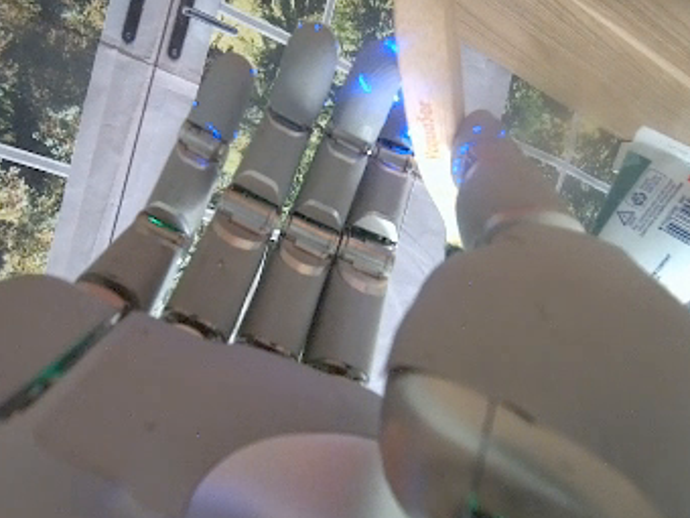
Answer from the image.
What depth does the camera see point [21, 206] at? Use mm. 429 mm.
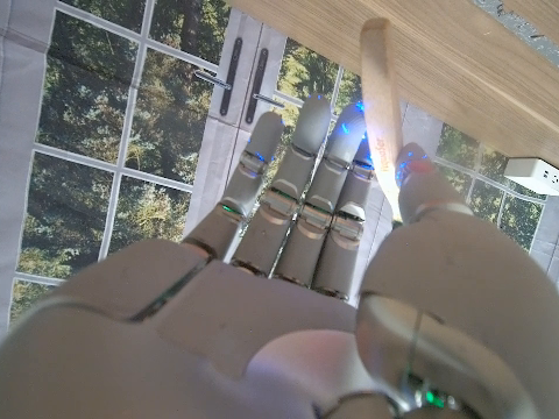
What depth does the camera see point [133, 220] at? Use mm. 496 mm.
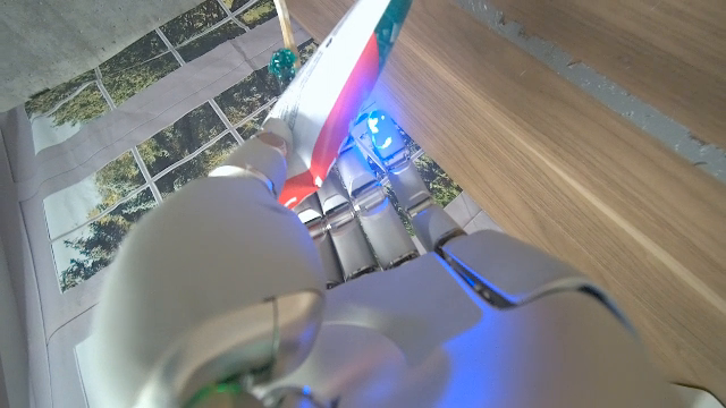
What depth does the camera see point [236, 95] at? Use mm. 630 mm.
